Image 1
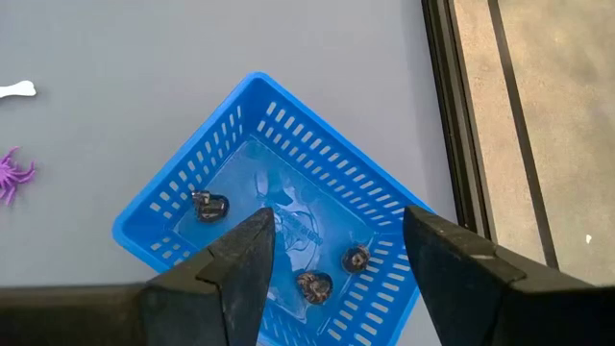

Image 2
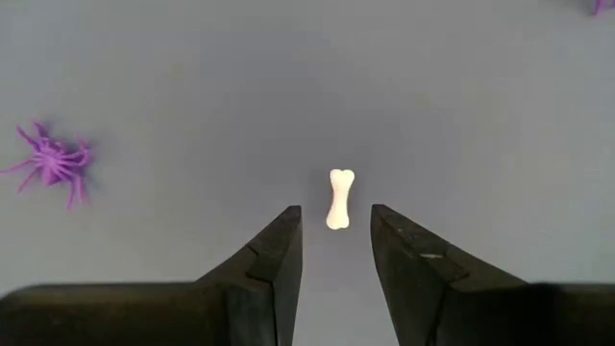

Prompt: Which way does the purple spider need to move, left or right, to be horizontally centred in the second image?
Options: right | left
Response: right

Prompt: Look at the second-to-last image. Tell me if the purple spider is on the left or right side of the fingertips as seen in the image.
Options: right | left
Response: left

